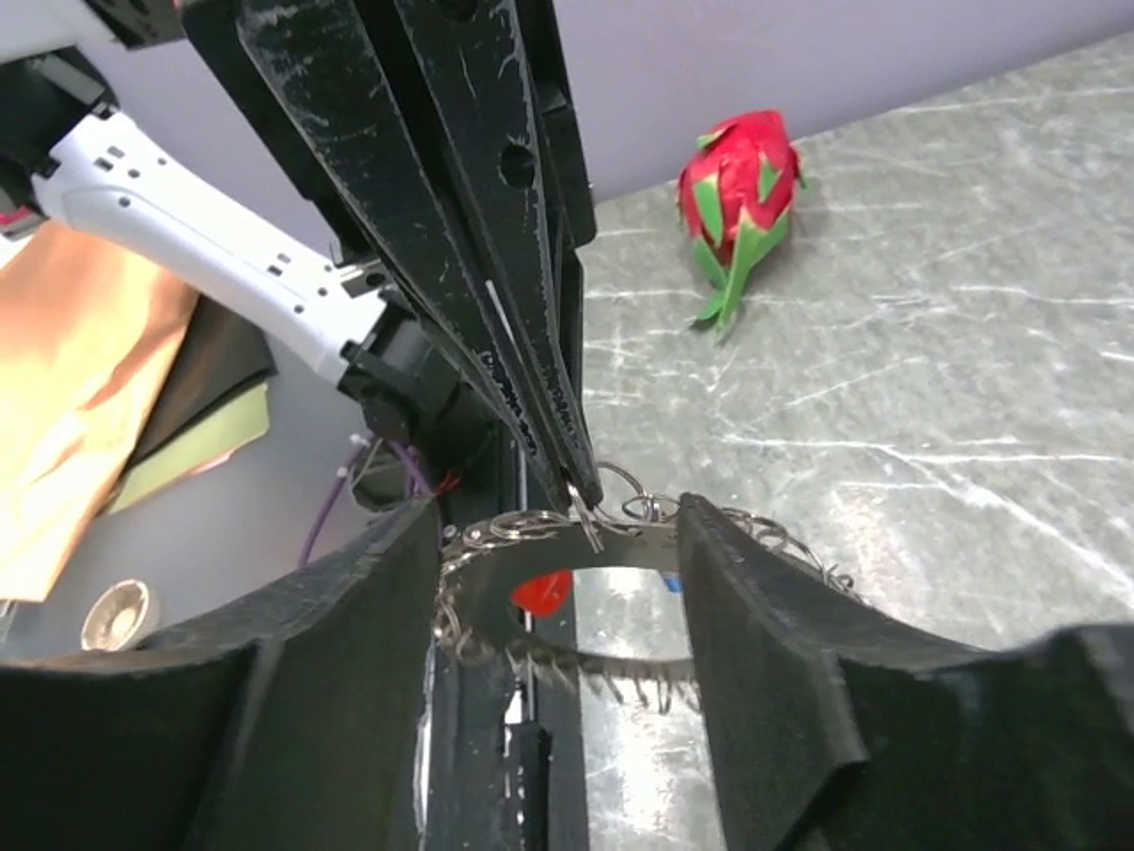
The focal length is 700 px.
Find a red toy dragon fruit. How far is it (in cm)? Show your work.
Position in the image: (737, 185)
Endpoints: (678, 187), (781, 239)
Size in pixels = sqrt((781 - 678)^2 + (239 - 187)^2) = 115 px
Physical size ≈ 9.1 cm
Depth = focal length * physical size / size in pixels = 700 * 9.1 / 115 = 55.4 cm
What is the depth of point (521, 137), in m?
0.14
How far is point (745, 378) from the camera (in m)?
0.52
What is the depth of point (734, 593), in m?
0.09
